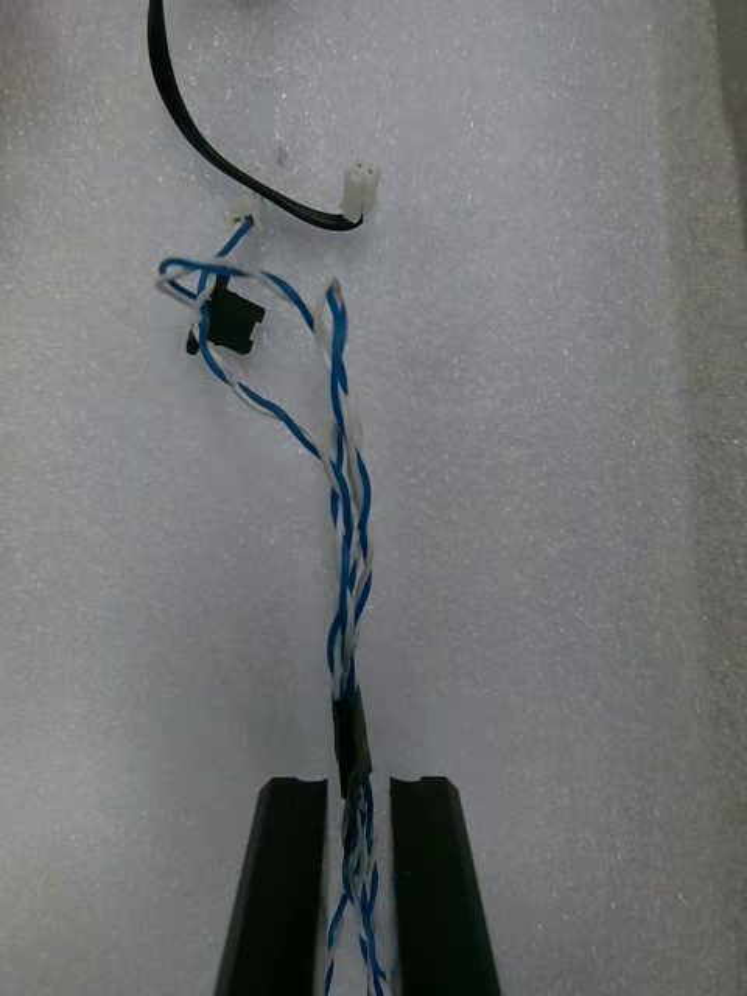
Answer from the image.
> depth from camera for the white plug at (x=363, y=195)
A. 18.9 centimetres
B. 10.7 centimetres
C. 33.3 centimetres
B.
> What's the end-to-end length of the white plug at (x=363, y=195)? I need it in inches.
0.4 inches.
